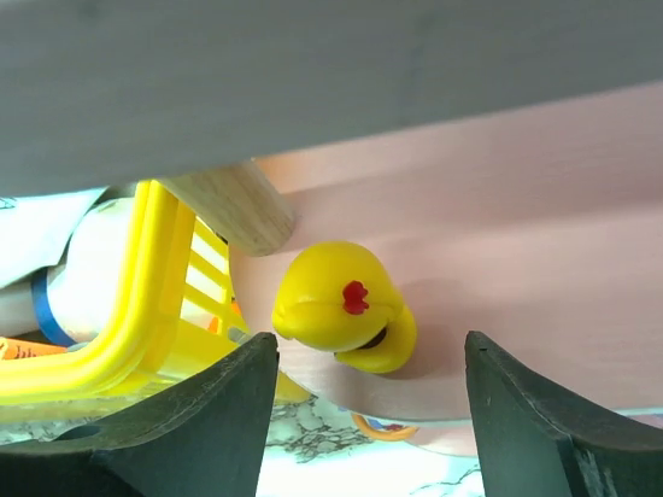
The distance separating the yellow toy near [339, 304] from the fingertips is 2.4 centimeters.
